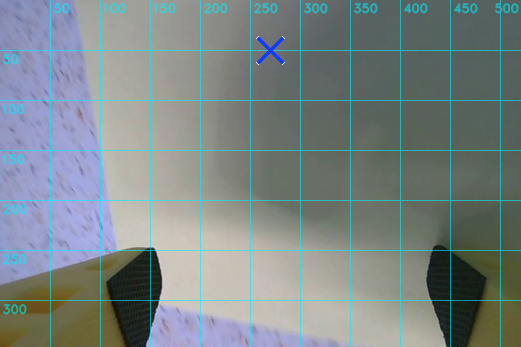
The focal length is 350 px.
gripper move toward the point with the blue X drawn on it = Left: 0.3 in; up: 1.9 in; forward: 1.5 in.
